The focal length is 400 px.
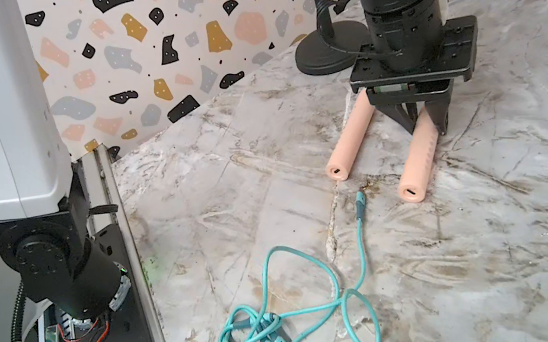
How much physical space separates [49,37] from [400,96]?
499 mm

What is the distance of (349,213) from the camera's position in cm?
39.1

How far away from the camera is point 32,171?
0.289 metres

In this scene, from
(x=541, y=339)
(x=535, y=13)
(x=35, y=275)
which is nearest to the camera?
(x=541, y=339)

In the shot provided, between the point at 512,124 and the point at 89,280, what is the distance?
1.417 ft

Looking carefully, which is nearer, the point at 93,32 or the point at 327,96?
the point at 327,96

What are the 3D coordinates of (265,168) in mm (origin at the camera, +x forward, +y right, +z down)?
(480, -10, -1)

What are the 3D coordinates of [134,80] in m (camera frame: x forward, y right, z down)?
(0.653, -0.226, -0.135)

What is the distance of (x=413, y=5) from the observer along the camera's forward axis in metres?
0.300

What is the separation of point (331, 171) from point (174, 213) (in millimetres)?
198

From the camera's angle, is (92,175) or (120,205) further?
(92,175)

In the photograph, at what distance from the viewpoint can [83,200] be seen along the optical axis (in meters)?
0.364

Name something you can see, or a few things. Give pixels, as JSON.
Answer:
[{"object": "teal cable", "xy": [268, 332]}]

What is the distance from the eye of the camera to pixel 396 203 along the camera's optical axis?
1.242ft

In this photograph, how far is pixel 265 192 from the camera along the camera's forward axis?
1.482 feet

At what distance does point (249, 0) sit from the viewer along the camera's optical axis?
68.1 cm

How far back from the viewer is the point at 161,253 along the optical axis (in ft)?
1.451

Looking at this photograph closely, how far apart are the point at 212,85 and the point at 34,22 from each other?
274mm
